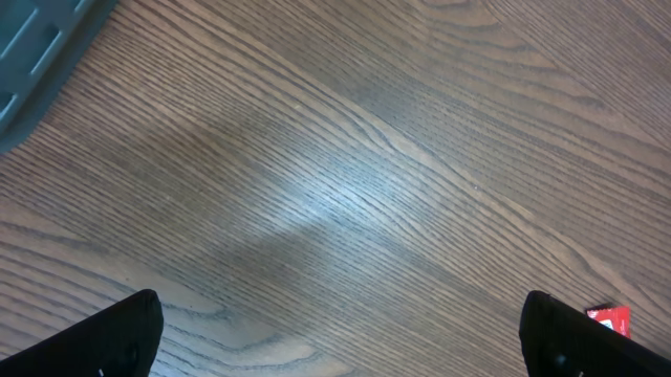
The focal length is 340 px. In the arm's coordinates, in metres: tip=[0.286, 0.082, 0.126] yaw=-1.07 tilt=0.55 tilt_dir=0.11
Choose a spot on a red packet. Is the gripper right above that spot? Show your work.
Red packet: at (611, 317)
Spot straight below the gripper: (289, 249)
Offset right in the image: about 0.268 m
Offset up in the image: about -0.061 m
Image right, in the arm's axes = (cos(yaw), sin(yaw)) = (cos(-1.07), sin(-1.07)) = (0.480, -0.877)
Image up, in the arm's axes = (-sin(yaw), cos(yaw)) = (0.877, 0.480)
Move = offset right * image right + offset up * image up = 0.268 * (0.480, -0.877) + (-0.061) * (0.877, 0.480) = (0.075, -0.264) m
Target = tip + move = (0.286, 0.082) + (0.075, -0.264) = (0.361, -0.182) m
Length of the move = sqrt(0.075^2 + (-0.264)^2) = 0.274 m
Lined up (within 0.02 m)? 0.274 >= 0.02, so no
